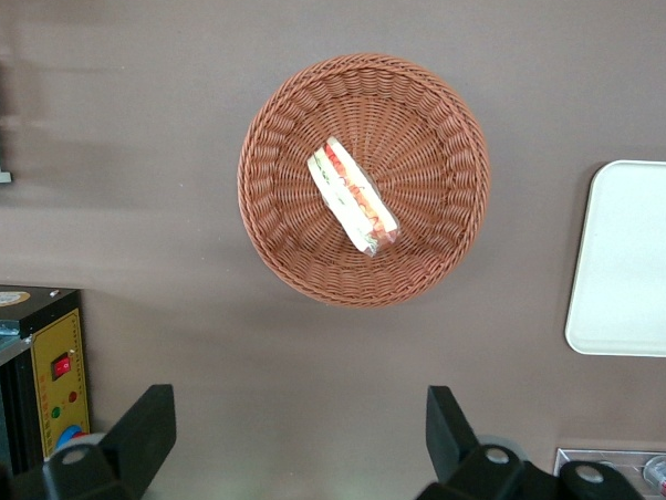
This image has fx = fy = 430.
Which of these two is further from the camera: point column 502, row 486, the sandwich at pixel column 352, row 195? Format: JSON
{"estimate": "sandwich at pixel column 352, row 195"}
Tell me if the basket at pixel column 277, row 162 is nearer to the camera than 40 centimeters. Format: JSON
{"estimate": false}
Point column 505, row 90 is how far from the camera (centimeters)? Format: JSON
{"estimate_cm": 52.5}
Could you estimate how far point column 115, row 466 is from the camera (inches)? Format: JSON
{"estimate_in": 4.4}
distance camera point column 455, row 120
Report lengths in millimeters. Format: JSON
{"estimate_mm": 486}
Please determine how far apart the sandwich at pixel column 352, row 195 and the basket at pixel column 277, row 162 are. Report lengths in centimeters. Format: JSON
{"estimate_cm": 12.3}
